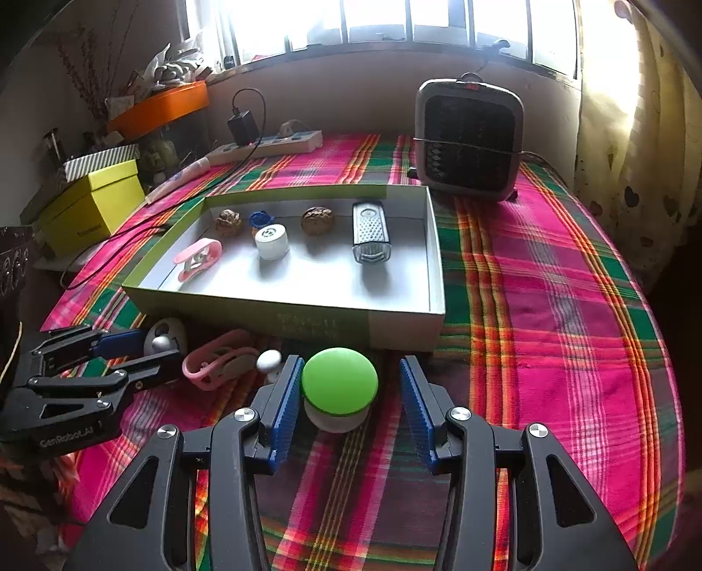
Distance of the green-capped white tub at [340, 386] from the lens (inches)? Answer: 4.3 inches
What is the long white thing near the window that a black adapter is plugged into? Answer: A power strip
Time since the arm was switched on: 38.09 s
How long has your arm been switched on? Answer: My arm has been switched on for 38.09 s.
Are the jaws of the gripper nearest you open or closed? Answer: Open
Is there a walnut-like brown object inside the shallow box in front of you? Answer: Yes, there is a brown, walnut-like object in the box.
